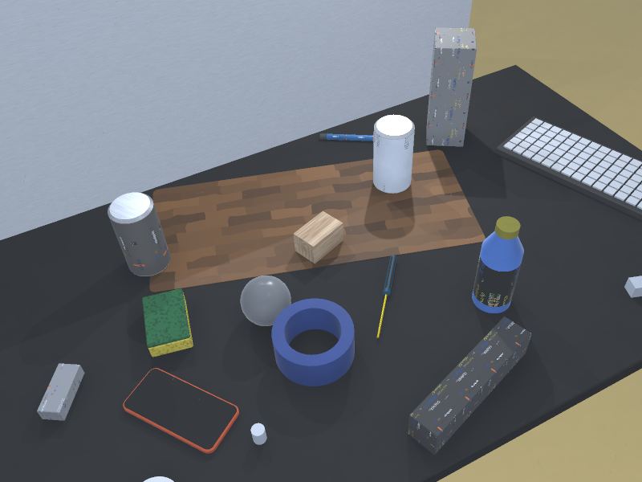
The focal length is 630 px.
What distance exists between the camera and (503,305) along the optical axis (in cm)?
88.6

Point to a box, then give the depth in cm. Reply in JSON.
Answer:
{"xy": [468, 385], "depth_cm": 76.5}

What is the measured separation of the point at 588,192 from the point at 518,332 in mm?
364

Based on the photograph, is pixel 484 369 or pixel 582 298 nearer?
pixel 484 369

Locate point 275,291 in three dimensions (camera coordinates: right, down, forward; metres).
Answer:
(-0.062, 0.069, 0.858)

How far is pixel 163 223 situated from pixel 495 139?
62.6cm

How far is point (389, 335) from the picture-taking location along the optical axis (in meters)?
0.878

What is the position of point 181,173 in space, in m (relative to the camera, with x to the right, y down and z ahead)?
(-0.303, -0.146, 1.365)

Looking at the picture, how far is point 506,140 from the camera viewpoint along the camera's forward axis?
1152 mm

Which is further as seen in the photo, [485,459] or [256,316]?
[485,459]

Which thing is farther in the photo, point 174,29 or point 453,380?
point 174,29

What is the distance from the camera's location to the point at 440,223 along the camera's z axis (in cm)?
102.6

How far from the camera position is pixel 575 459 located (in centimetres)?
151.2

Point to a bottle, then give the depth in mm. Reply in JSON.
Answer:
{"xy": [498, 267], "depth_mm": 828}

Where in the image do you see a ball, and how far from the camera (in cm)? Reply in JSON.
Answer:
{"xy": [264, 300], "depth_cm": 85.1}

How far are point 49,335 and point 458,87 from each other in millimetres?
765

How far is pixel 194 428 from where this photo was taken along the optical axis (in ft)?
2.570

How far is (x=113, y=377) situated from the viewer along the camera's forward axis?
852 millimetres

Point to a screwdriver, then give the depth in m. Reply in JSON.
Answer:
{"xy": [388, 284], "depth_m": 0.928}

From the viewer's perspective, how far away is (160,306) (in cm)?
89.7

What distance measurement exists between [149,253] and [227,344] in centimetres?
18.7
